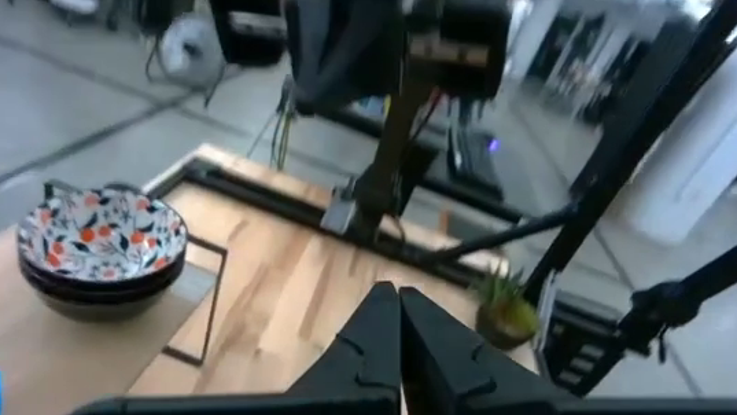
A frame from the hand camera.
From the viewpoint of this photo, the spot at pixel [271, 59] is 12.8 inches away.
The small green potted plant seen at [505, 305] lies at roughly 37.1 inches from the camera.
In this image, the depth of the spot at pixel [647, 228] is roughly 165.4 inches.
The straight-line distance between the small green potted plant seen at [505, 305] and the spot at pixel [89, 0] is 194.9 inches.
